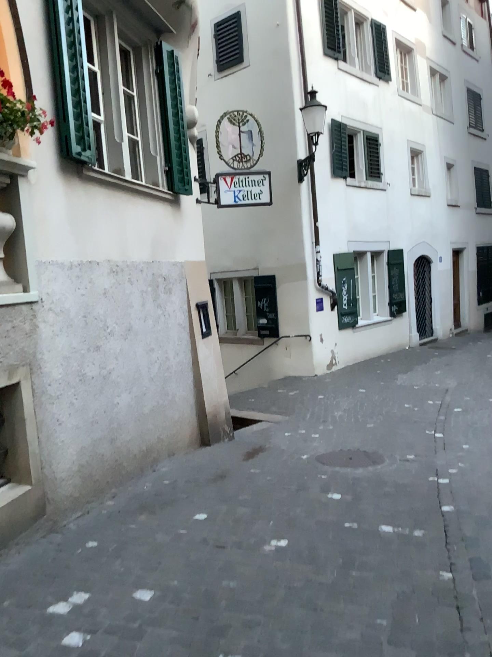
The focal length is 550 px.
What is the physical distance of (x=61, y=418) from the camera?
12.6ft

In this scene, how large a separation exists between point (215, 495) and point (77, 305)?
6.03 feet

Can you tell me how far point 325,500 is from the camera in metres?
4.18

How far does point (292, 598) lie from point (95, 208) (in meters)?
3.24

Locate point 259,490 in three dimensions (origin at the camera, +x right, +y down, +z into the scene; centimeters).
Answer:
(11, 138, 446)

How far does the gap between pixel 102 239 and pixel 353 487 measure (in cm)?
292

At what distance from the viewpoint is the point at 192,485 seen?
464 cm

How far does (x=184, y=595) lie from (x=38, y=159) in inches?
116

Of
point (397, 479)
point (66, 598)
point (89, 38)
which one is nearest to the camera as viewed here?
point (66, 598)

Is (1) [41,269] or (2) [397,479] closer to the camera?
(1) [41,269]

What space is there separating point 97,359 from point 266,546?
2.00 m

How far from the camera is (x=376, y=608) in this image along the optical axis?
2.59m

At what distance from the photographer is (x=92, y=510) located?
4035 millimetres

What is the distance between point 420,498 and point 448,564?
1.14 metres

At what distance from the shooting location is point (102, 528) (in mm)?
3658

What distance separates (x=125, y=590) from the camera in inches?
109

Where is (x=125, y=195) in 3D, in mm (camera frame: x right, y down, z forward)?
(-1092, -1153, 4992)

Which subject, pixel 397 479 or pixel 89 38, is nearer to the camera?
pixel 89 38

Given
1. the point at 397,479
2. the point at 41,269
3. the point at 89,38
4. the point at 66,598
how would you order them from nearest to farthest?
1. the point at 66,598
2. the point at 41,269
3. the point at 89,38
4. the point at 397,479

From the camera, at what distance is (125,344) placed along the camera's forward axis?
191 inches

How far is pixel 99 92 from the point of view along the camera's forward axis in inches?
175

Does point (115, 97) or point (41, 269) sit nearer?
point (41, 269)

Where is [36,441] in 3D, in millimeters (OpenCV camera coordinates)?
(-1369, 786, 3574)
